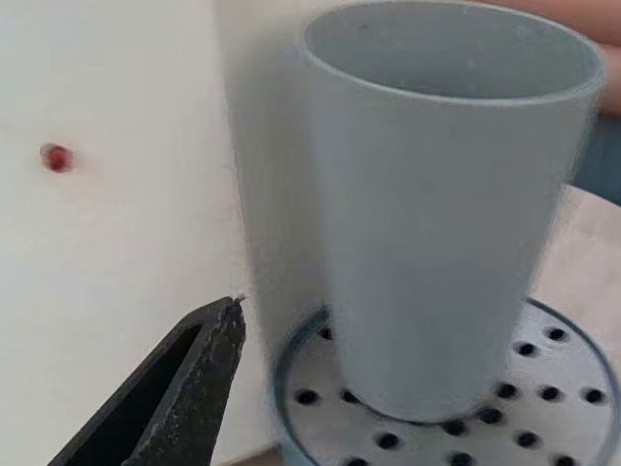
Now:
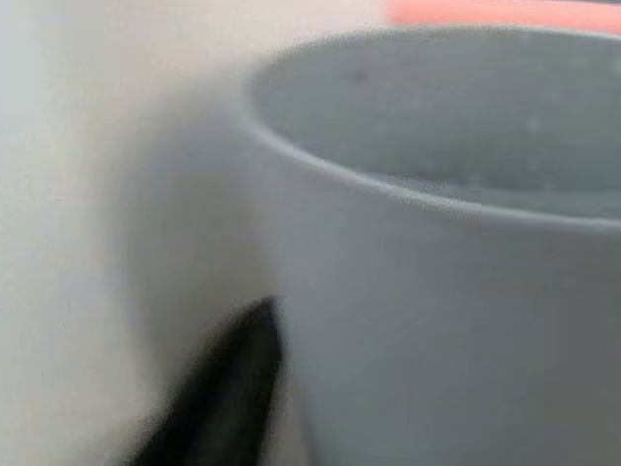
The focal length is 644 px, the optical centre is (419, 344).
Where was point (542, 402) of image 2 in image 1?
[426, 190]
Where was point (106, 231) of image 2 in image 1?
[228, 106]
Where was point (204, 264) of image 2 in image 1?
[271, 134]
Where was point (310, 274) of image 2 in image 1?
[326, 127]
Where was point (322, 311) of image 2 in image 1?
[331, 145]
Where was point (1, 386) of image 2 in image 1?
[172, 182]
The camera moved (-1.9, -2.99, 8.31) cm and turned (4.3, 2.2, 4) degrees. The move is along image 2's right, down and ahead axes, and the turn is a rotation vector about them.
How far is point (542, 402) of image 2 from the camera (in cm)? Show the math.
Match in image 1: (426, 190)
Lens distortion: small
Corrected for the turn = (426, 190) rotated by (-4.3, -2.2, -4) degrees = (392, 241)
Disparity in y = 241 - 402 = -161 px
Pixels from centre = 241 - 344 = -103 px
Depth = (focal length * move down - pixels from centre * move ahead) / disparity = (644 * (-2.99) - (-103) * 8.31) / (-161) = (-1925.56 - (-855.93)) / (-161) = -1069.63 / (-161) = 6.6 cm
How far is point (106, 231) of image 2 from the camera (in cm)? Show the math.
Match in image 1: (228, 106)
Lens distortion: small
Corrected for the turn = (228, 106) rotated by (-4.3, -2.2, -4) degrees = (191, 171)
Disparity in x = 191 - 106 = 85 px
Pixels from centre = 191 - 419 = -228 px
Depth = (focal length * move right - pixels from centre * move ahead) / disparity = (644 * (-1.9) - (-228) * 8.31) / 85 = (-1223.6 - (-1894.68)) / 85 = 671.08 / 85 = 7.9 cm
